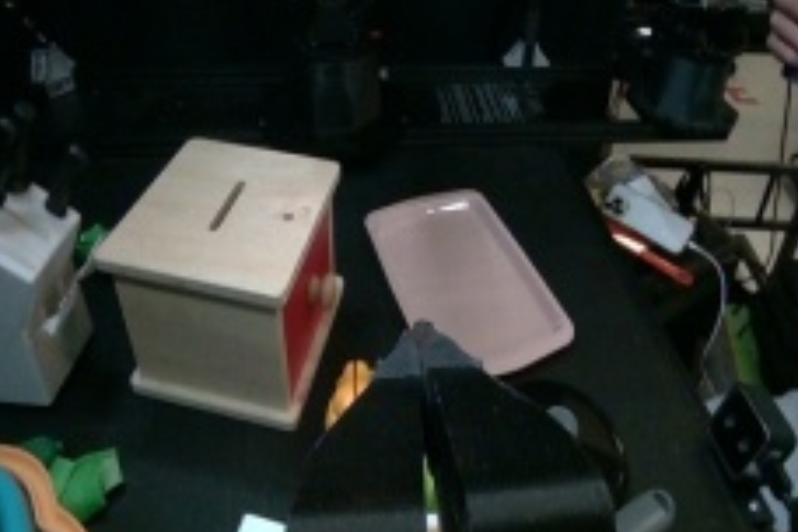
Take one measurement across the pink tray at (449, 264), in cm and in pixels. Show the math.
True span ≈ 19.5 cm
Opposite edges: (407, 204), (520, 364)
Span in the image = √((520 − 407)² + (364 − 204)²) = 196 px
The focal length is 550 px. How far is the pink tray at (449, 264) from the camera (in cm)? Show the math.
Depth = focal length × true span ÷ span in the image = 550 × 19.5 ÷ 196 = 54.7 cm
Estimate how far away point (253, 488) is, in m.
0.395
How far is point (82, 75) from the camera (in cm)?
77.5
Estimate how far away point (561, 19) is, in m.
0.791
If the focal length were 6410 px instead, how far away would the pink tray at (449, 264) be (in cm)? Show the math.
Depth = focal length × true span ÷ span in the image = 6410 × 19.5 ÷ 196 = 637.7 cm
